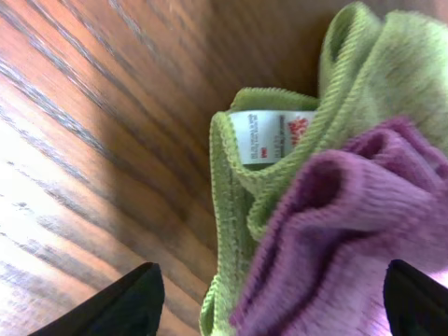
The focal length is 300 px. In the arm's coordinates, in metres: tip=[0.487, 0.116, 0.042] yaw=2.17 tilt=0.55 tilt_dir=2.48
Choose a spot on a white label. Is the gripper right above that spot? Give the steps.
White label: at (264, 124)
Where the gripper would land: (262, 272)
Offset right in the picture ≈ 0.017 m
Offset up in the picture ≈ 0.043 m
Picture right, in the arm's axes = (cos(yaw), sin(yaw)) = (cos(2.17), sin(2.17)) = (-0.564, 0.826)
Picture up, in the arm's axes = (-sin(yaw), cos(yaw)) = (-0.826, -0.564)
Move = offset right × picture right + offset up × picture up = 0.017 × (-0.564, 0.826) + 0.043 × (-0.826, -0.564) = (-0.045, -0.010) m
Target = tip + move = (0.487, 0.116) + (-0.045, -0.010) = (0.442, 0.106) m
Distance to move = √((-0.045)² + (-0.010)²) = 0.046 m
Lined up (within 0.02 m)? 0.046 ≥ 0.02, so no
